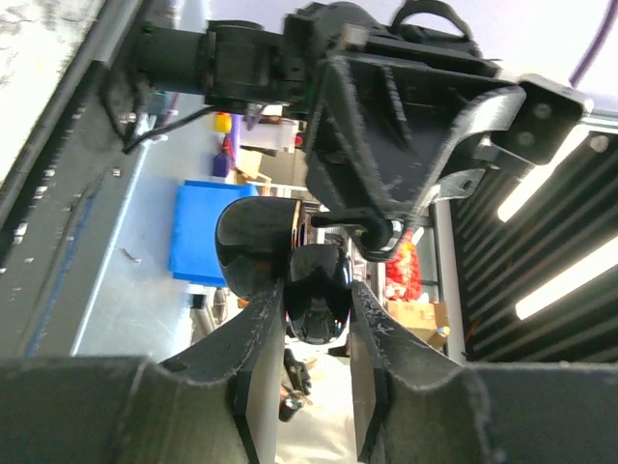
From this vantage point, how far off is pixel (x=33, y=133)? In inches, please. 11.3 inches.
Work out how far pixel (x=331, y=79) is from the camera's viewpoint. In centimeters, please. Somewhere near 17.8 centimeters.
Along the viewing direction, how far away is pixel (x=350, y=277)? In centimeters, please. Its depth is about 13.8 centimeters.
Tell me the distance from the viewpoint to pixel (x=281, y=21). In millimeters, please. Pixel (x=281, y=21) sits about 734 millimeters away.
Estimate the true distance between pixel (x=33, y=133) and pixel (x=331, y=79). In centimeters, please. Best guess: 22.6 centimeters.
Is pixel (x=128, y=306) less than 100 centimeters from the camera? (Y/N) Y.
